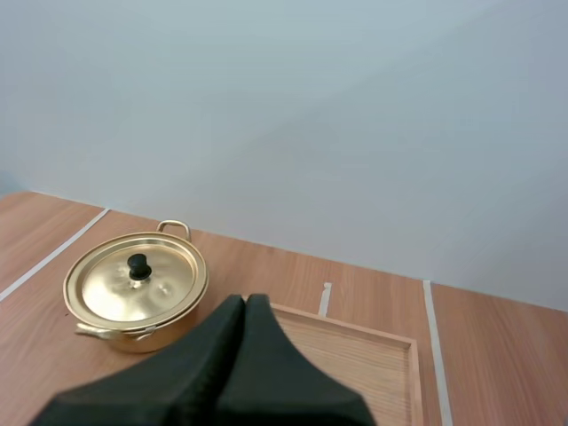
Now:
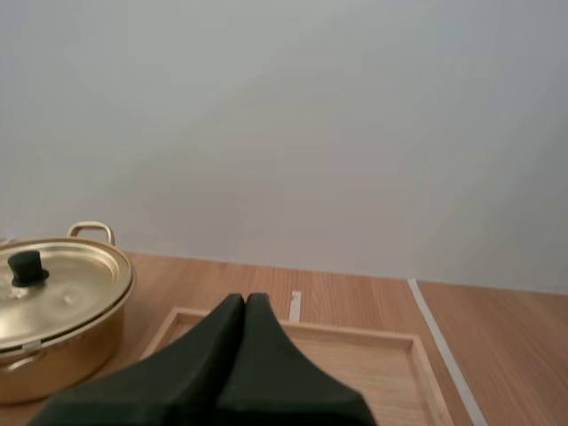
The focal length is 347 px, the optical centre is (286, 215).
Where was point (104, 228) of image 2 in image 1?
[183, 225]
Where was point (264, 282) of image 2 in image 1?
[302, 270]
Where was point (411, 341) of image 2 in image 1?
[409, 344]
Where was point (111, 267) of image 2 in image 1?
[191, 263]
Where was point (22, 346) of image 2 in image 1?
[145, 328]
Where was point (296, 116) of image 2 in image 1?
[343, 145]
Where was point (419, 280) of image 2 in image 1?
[433, 283]
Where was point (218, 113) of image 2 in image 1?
[277, 135]
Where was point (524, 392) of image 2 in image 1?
[487, 394]
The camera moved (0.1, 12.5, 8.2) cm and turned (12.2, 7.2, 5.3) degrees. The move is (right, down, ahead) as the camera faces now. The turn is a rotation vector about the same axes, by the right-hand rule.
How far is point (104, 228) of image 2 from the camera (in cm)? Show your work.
In image 1: (183, 225)
Lens distortion: small
Corrected for the turn = (183, 225) rotated by (-12.2, -7.2, -5.3) degrees = (134, 315)
Disparity in y = 315 - 228 = 87 px
Pixels from centre = 315 - 215 = 100 px
Depth = (focal length * move down - pixels from centre * move ahead) / disparity = (347 * 12.5 - 100 * 8.2) / 87 = (4337.5 - 820) / 87 = 3517.5 / 87 = 40.4 cm
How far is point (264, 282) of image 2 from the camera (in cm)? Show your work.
In image 1: (302, 270)
Lens distortion: small
Corrected for the turn = (302, 270) rotated by (-12.2, -7.2, -5.3) degrees = (267, 350)
Disparity in y = 350 - 282 = 68 px
Pixels from centre = 350 - 215 = 135 px
Depth = (focal length * move down - pixels from centre * move ahead) / disparity = (347 * 12.5 - 135 * 8.2) / 68 = (4337.5 - 1107) / 68 = 3230.5 / 68 = 47.5 cm
